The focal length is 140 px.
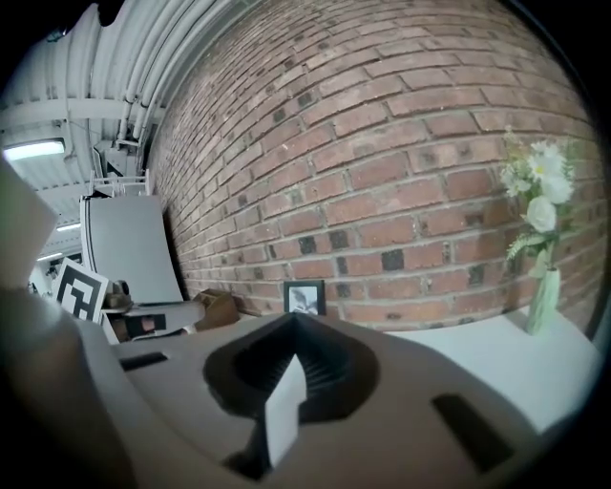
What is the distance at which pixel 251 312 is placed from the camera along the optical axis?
504 millimetres

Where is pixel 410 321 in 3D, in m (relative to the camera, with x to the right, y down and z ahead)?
(0.241, 0.168, 0.246)

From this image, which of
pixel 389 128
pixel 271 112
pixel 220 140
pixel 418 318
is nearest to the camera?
pixel 389 128

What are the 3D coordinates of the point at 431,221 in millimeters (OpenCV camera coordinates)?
(238, -42, 204)

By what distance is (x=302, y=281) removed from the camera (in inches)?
13.83

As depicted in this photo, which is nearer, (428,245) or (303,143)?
(428,245)

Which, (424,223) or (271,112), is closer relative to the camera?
(424,223)

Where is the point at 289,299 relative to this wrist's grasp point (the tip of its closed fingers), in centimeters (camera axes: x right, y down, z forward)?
(-1.8, 9.1, 25.5)

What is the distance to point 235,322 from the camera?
0.46 m

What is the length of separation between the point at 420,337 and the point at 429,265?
0.508 ft

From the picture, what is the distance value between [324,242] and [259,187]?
9.16 inches

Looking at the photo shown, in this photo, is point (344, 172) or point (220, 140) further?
point (220, 140)

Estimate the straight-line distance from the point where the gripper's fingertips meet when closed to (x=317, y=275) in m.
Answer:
0.24

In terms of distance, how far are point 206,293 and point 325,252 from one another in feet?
1.68

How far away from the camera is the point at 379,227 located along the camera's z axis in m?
0.25

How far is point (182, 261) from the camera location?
81.3 cm

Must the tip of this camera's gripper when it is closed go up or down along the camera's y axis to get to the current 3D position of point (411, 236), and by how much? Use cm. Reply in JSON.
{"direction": "up", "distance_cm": 6.8}

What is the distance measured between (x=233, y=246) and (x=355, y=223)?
1.326ft

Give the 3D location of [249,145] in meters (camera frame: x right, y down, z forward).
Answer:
(-0.147, -0.292, 0.365)

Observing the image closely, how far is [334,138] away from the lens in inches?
10.12

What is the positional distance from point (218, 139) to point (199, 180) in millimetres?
205

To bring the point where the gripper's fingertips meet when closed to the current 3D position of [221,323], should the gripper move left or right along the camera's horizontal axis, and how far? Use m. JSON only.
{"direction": "left", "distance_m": 0.255}

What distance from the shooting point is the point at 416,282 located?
233 millimetres

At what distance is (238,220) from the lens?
444mm

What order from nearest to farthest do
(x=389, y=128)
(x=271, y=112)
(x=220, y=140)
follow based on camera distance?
1. (x=389, y=128)
2. (x=271, y=112)
3. (x=220, y=140)

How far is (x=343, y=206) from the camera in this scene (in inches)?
11.05

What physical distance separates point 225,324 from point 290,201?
453mm
